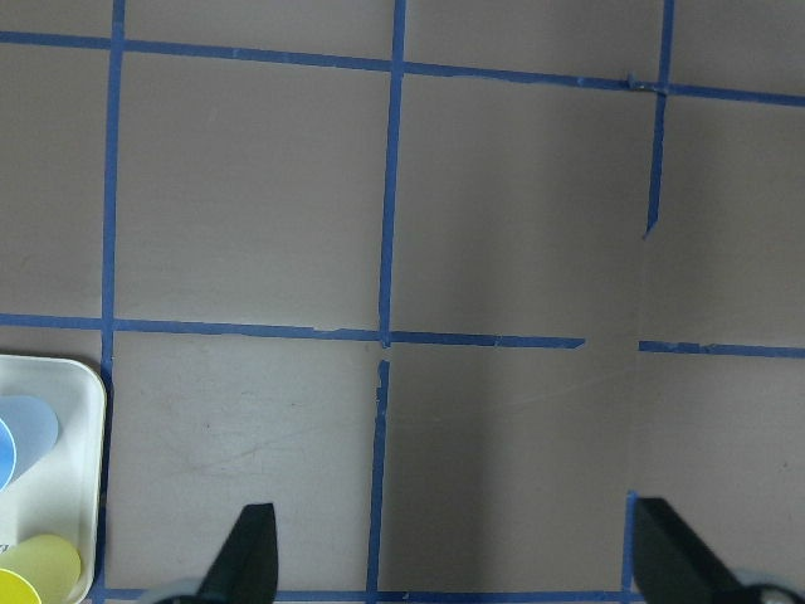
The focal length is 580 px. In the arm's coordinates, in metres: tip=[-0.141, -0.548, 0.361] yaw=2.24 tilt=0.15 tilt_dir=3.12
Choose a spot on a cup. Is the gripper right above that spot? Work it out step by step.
Cup: pixel (40, 569)
Where the gripper would land: (385, 368)
Gap right in the picture ≈ -0.277 m
Gap up in the picture ≈ -0.143 m
Picture right, in the arm's axes = (cos(yaw), sin(yaw)) = (cos(2.24), sin(2.24)) = (-0.620, 0.784)
Picture up, in the arm's axes = (-sin(yaw), cos(yaw)) = (-0.784, -0.620)
Move = gap right × picture right + gap up × picture up = -0.277 × (-0.620, 0.784) + (-0.143) × (-0.784, -0.620) = (0.284, -0.129) m
New position = tip + move = (-0.141, -0.548) + (0.284, -0.129) = (0.143, -0.677) m
Length of the move = √(0.284² + (-0.129)²) = 0.312 m
Lined up (within 0.02 m)? 0.312 ≥ 0.02, so no
